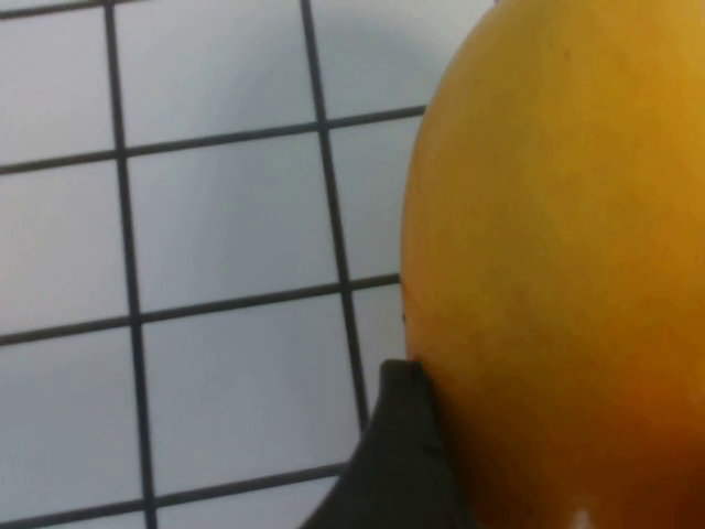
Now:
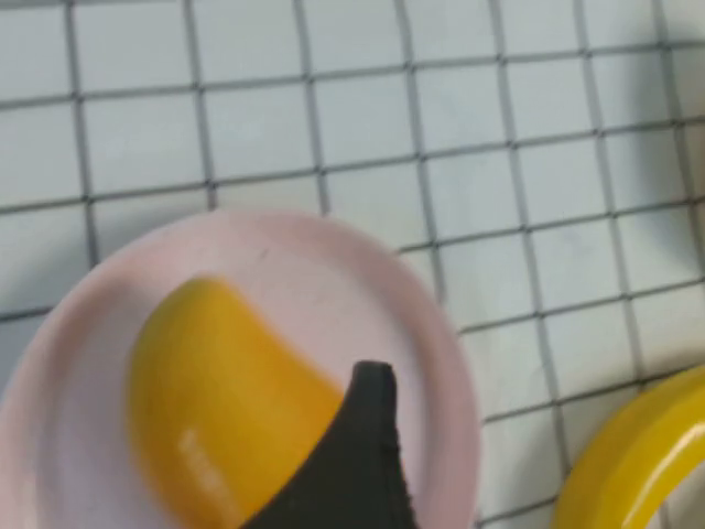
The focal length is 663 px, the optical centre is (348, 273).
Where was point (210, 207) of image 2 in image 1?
out of view
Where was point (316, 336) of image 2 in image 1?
out of view
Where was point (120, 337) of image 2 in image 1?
out of view
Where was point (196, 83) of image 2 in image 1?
out of view
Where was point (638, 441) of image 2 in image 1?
out of view
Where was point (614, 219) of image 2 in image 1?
out of view
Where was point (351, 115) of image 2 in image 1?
out of view
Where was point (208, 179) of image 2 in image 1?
out of view
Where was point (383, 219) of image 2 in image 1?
out of view
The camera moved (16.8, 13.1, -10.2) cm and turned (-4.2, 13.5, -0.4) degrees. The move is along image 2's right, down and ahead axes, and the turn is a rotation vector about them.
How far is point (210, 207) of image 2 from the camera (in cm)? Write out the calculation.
Same point in image 1: out of view, so can't triangulate
Estimated depth ≈ 28.7 cm
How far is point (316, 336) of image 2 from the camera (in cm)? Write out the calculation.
Same point in image 1: out of view, so can't triangulate
Estimated depth ≈ 29.0 cm
